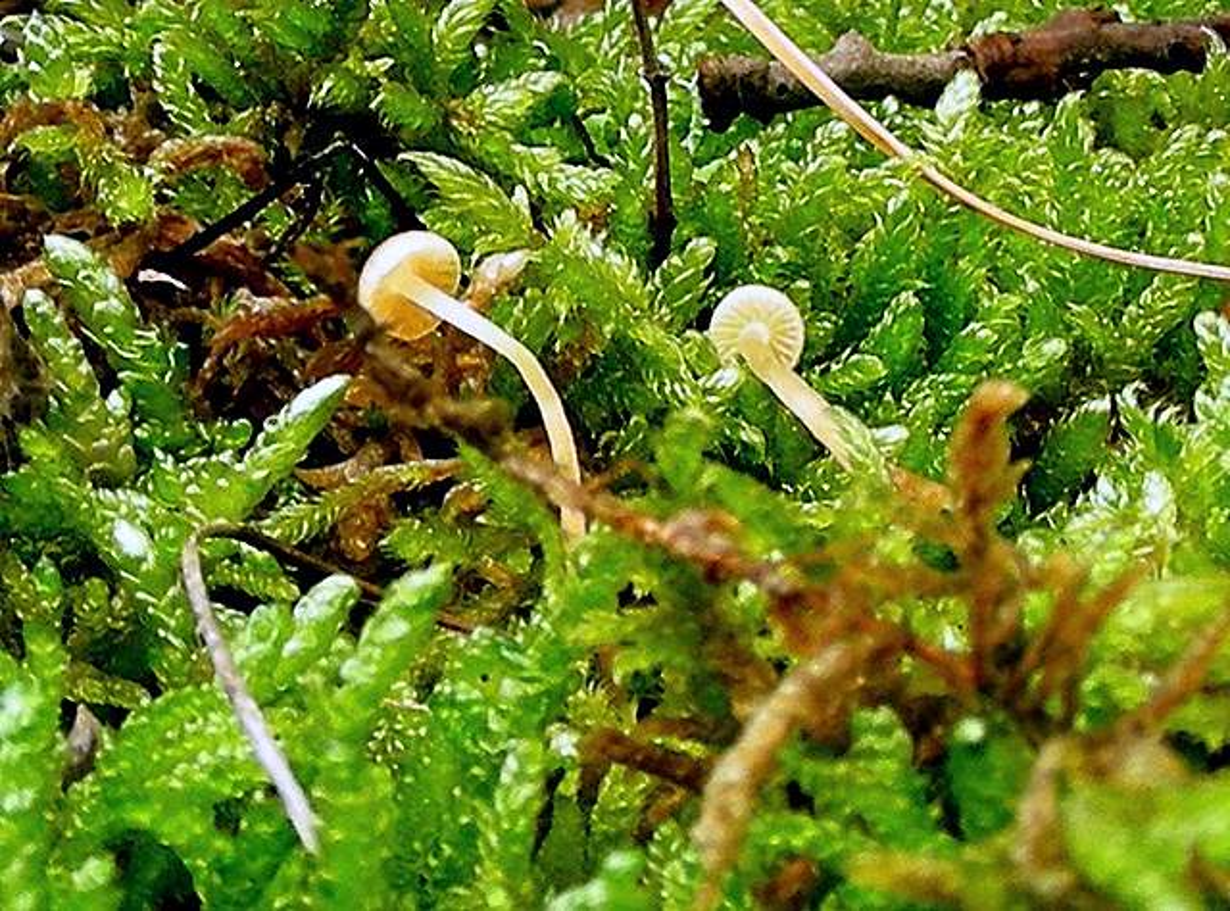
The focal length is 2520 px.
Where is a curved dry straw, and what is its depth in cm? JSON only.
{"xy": [245, 698], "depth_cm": 12.4}
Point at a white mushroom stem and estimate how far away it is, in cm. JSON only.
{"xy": [523, 369], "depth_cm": 15.0}
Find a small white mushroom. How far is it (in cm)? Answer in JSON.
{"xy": [427, 300], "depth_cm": 15.1}
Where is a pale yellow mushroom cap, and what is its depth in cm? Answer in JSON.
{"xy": [396, 270], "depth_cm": 15.0}
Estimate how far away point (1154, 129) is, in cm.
18.7
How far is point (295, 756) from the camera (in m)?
0.124
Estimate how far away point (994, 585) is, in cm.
11.1
